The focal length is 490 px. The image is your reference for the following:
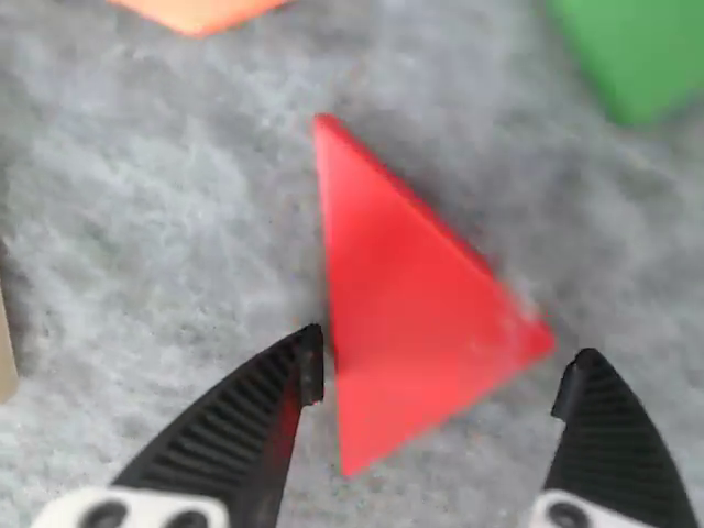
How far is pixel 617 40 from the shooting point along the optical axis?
0.081 metres

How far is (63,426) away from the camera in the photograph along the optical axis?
0.475 feet

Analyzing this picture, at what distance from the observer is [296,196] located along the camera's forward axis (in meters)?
0.106

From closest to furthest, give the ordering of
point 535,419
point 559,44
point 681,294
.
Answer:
point 559,44 → point 681,294 → point 535,419

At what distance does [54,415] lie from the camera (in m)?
0.143

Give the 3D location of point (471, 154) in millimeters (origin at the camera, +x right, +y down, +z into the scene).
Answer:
(22, -22, 99)

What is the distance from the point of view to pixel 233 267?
11.5cm

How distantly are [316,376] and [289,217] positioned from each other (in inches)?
1.47

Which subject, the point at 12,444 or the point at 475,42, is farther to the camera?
the point at 12,444

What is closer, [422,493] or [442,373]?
[442,373]

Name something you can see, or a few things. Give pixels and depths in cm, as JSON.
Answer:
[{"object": "red triangle", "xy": [411, 298], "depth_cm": 10.6}]

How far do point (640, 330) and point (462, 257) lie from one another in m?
0.050

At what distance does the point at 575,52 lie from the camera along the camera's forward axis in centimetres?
8.4

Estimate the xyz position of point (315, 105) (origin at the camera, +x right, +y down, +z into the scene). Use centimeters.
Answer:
(-0.9, -3.1, 9.7)

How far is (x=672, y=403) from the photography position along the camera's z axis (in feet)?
0.413

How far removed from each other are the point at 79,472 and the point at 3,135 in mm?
105

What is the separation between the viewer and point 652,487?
7.9 cm

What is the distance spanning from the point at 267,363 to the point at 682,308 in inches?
3.69
